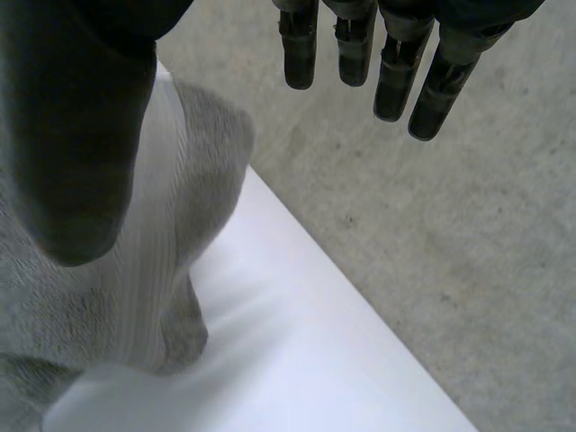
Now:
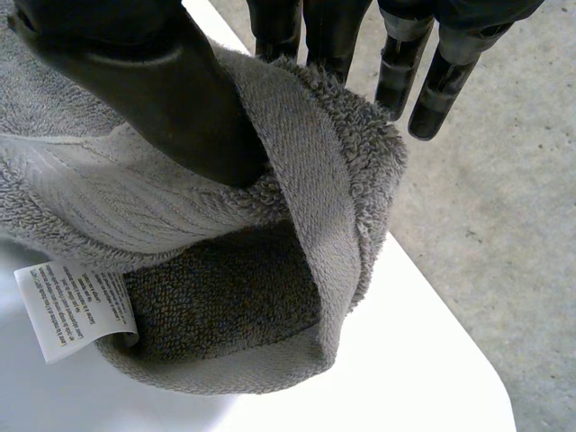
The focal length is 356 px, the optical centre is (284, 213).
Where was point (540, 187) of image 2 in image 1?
[505, 249]
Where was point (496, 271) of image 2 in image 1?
[474, 335]
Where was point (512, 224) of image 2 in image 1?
[484, 287]
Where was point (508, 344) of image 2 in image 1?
[497, 413]
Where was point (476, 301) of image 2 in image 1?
[459, 367]
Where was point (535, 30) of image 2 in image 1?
[479, 104]
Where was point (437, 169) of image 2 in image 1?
[405, 235]
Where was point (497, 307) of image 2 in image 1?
[480, 374]
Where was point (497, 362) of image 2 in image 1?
out of view
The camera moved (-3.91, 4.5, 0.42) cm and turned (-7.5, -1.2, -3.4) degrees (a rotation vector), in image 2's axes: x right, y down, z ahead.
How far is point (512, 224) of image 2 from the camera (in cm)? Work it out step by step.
In image 1: (484, 287)
Lens distortion: small
Corrected for the turn = (484, 287) rotated by (7.5, 1.2, 3.4) degrees = (486, 252)
Shift in y = 252 - 224 = 28 px
Pixels from centre = 252 - 213 = 39 px
Depth = (focal length · move down - pixels from centre · move ahead) / shift = (356 · 4.5 - 39 · 0.42) / 28 = (1602 - 16.38) / 28 = 1585.62 / 28 = 56.6 cm
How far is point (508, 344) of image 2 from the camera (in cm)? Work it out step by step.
In image 1: (497, 413)
Lens distortion: small
Corrected for the turn = (497, 413) rotated by (7.5, 1.2, 3.4) degrees = (483, 369)
Shift in x = 483 - 508 = -25 px
Pixels from centre = 483 - 284 = 199 px
Depth = (focal length · move right - pixels from centre · move ahead) / shift = (356 · (-3.91) - 199 · 0.42) / (-25) = (-1391.96 - 83.58) / (-25) = -1475.54 / (-25) = 59.0 cm
